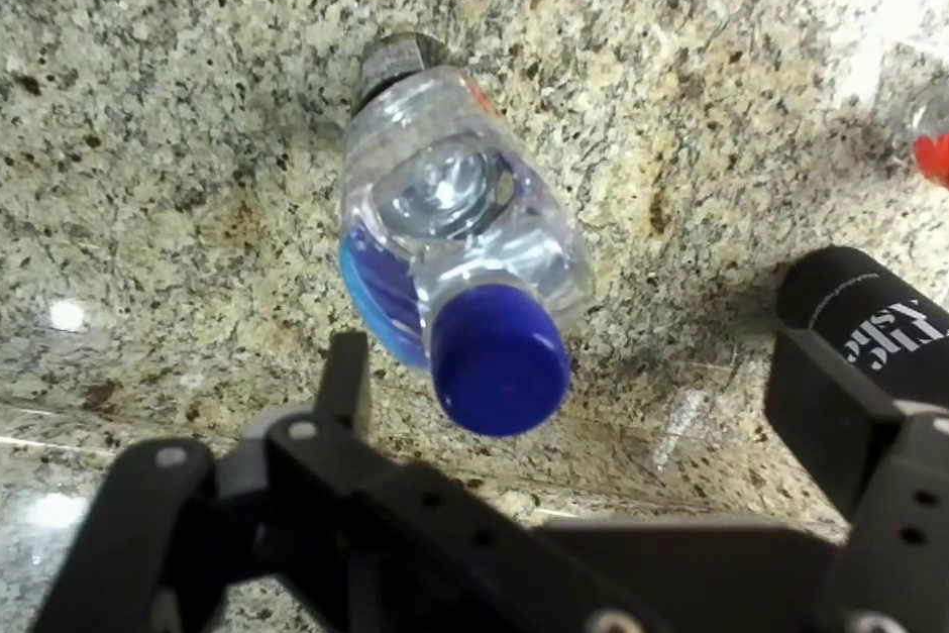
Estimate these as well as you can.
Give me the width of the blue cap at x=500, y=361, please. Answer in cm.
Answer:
approx. 2.9 centimeters
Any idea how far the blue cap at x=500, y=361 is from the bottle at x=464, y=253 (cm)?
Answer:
approx. 4.1 centimeters
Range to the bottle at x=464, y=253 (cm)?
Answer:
approx. 19.0 centimeters
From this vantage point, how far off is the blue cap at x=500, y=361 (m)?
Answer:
approx. 0.158 meters
